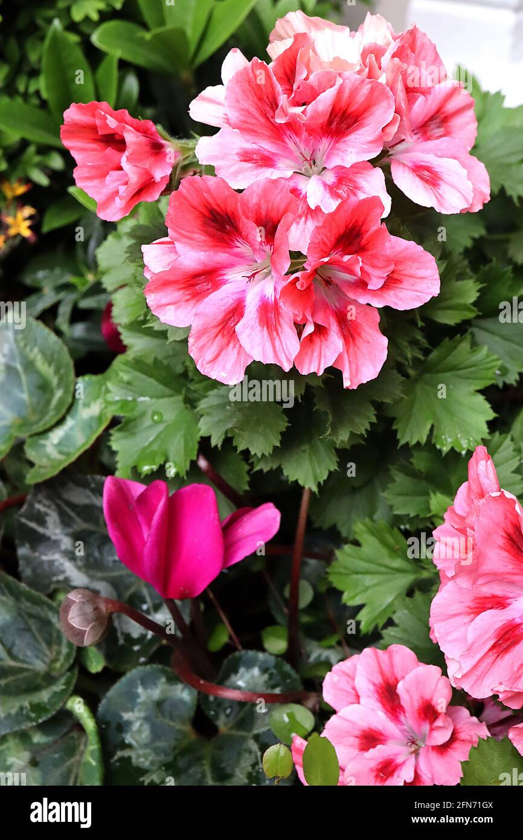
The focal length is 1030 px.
How wide is the brown seed pod, for grasping purposes (inches)?
Roughly 0.6 inches
how wide would u say the pelargonium flower cluster seen at (293, 196) is
Use inches.
Roughly 3.7 inches
How much length does the pink pelargonium flower seen at (226, 274) have (inches)?
Roughly 2.0 inches
Which has more distance from the camera: the brown seed pod or the pelargonium flower cluster seen at (293, 196)?
The brown seed pod
I want the one farther from the camera, the red plant stem seen at (194, 677) or the pink pelargonium flower seen at (226, 274).
The red plant stem
